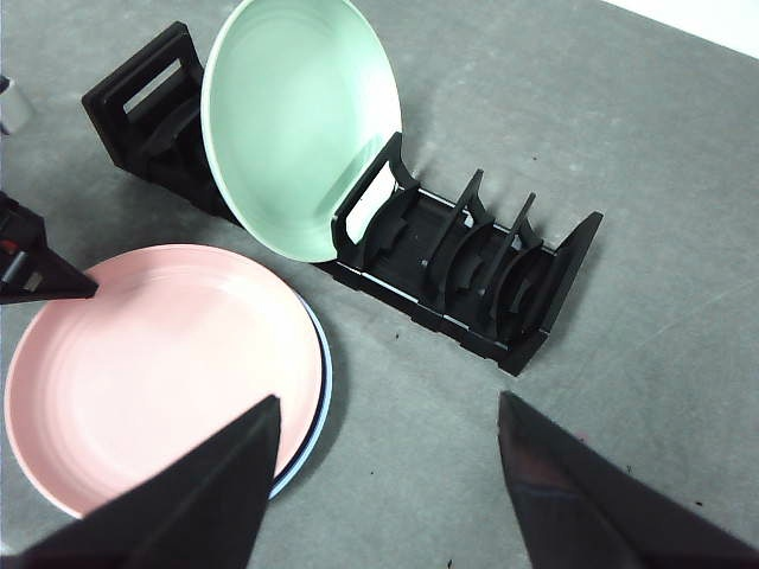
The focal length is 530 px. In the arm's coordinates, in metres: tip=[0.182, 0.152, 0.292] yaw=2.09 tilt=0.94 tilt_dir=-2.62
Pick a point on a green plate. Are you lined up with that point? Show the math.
Green plate: pixel (298, 119)
Going straight down, the gripper lands at: (385, 552)
Gap right in the image ≈ -0.071 m
Gap up in the image ≈ 0.293 m
Image right, in the arm's axes = (cos(yaw), sin(yaw)) = (cos(2.09), sin(2.09)) = (-0.496, 0.868)
Image up, in the arm's axes = (-sin(yaw), cos(yaw)) = (-0.868, -0.496)
Move = gap right × image right + gap up × image up = -0.071 × (-0.496, 0.868) + 0.293 × (-0.868, -0.496) = (-0.219, -0.207) m
Target = tip + move = (0.182, 0.152) + (-0.219, -0.207) = (-0.037, -0.055) m
Length of the move = √((-0.219)² + (-0.207)²) = 0.301 m
Lined up (within 0.02 m)? 0.301 ≥ 0.02, so no
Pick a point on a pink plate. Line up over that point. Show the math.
Pink plate: pixel (155, 369)
Going straight down, the gripper lands at: (385, 552)
Gap right in the image ≈ -0.171 m
Gap up in the image ≈ 0.120 m
Image right, in the arm's axes = (cos(yaw), sin(yaw)) = (cos(2.09), sin(2.09)) = (-0.496, 0.868)
Image up, in the arm's axes = (-sin(yaw), cos(yaw)) = (-0.868, -0.496)
Move = gap right × image right + gap up × image up = -0.171 × (-0.496, 0.868) + 0.120 × (-0.868, -0.496) = (-0.019, -0.208) m
Target = tip + move = (0.182, 0.152) + (-0.019, -0.208) = (0.163, -0.056) m
Length of the move = √((-0.019)² + (-0.208)²) = 0.209 m
Lined up already (within 0.02 m)? 0.209 ≥ 0.02, so no
